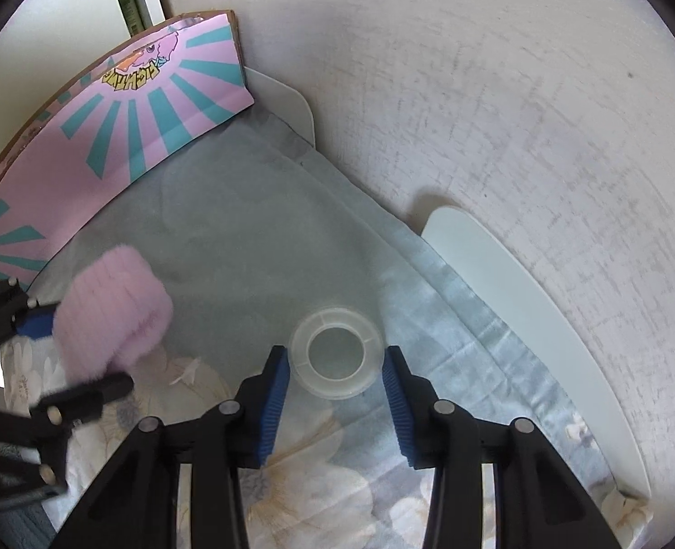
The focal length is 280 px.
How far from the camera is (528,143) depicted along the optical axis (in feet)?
0.264

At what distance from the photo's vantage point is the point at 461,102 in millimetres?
92

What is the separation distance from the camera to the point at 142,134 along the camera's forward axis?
0.521 feet

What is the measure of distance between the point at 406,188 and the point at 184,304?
0.144 meters

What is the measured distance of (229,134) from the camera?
0.197 meters

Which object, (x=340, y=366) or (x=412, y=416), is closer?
(x=412, y=416)

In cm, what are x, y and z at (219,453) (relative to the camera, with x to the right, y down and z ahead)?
(-2.8, 4.2, 5.2)

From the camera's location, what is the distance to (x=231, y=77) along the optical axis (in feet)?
0.589

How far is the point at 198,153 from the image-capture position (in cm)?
19.0

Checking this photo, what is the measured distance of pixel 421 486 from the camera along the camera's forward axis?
9.8 cm

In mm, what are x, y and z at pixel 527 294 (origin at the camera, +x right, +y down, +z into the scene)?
(99, 10, 121)

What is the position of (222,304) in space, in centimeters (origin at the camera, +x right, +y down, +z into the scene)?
(-6.1, 1.6, 13.9)

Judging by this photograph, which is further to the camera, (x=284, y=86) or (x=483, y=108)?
(x=284, y=86)

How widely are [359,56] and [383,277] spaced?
0.120 meters

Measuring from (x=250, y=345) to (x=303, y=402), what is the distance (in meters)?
0.038

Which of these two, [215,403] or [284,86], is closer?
[215,403]

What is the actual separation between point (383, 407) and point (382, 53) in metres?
0.167

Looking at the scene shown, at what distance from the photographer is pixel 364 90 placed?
12.7 centimetres

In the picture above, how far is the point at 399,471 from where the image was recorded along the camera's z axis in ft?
0.336

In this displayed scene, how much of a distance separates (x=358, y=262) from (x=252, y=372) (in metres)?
0.079

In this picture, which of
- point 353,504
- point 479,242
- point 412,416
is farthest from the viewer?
point 479,242

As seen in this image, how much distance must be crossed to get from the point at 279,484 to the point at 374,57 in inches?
8.18

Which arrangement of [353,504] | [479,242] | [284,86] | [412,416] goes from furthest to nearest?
1. [284,86]
2. [479,242]
3. [353,504]
4. [412,416]
